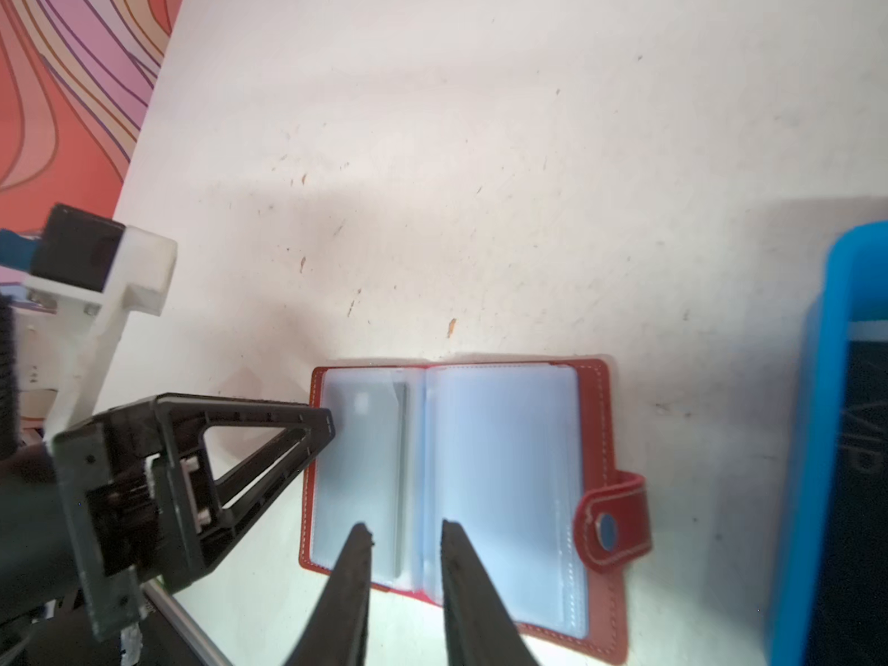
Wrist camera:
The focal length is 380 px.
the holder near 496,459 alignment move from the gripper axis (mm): right 44, then down 36
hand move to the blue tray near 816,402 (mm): right 109, then up 27, then forward 17
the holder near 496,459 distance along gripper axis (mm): 62
